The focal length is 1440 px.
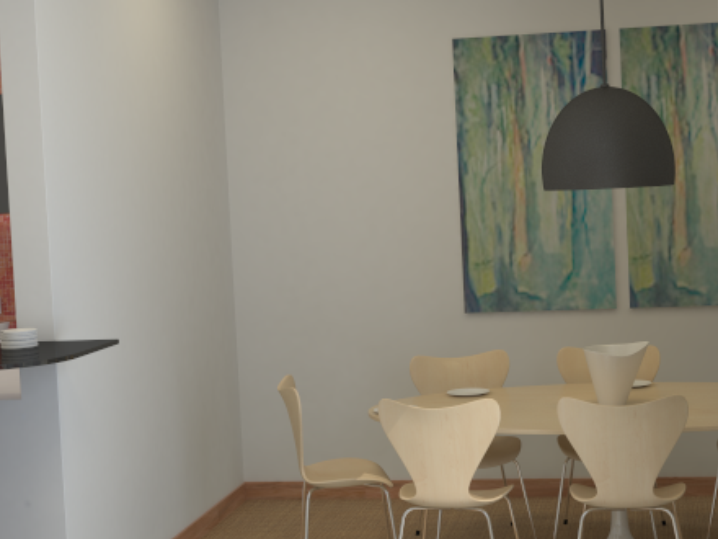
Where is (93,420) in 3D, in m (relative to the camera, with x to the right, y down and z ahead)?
(-1.12, 0.64, 6.16)

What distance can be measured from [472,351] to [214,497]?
1604mm

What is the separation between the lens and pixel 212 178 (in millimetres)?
7906

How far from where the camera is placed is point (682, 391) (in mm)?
6779

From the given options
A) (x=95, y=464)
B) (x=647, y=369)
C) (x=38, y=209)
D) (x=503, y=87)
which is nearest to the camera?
(x=38, y=209)

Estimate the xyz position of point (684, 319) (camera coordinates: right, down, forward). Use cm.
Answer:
(176, 27, 773)

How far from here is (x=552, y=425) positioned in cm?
607

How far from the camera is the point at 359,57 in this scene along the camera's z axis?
7977mm

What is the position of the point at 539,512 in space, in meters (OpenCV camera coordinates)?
(0.95, 1.28, 7.61)

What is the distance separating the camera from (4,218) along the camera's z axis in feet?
27.8

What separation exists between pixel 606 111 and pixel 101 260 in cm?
228

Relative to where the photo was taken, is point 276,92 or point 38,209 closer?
point 38,209

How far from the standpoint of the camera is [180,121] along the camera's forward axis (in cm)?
740

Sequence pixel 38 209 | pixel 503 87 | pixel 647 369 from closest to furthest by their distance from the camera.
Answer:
pixel 38 209, pixel 647 369, pixel 503 87

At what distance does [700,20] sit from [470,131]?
136 cm

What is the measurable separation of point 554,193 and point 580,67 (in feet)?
2.26

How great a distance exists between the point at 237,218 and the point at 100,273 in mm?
1976

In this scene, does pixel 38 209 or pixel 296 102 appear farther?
pixel 296 102

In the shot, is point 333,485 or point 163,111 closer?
point 333,485

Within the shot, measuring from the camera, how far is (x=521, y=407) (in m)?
6.56

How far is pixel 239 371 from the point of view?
27.1ft

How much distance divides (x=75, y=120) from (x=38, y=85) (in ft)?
1.20

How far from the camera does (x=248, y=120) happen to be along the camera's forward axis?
8137 mm
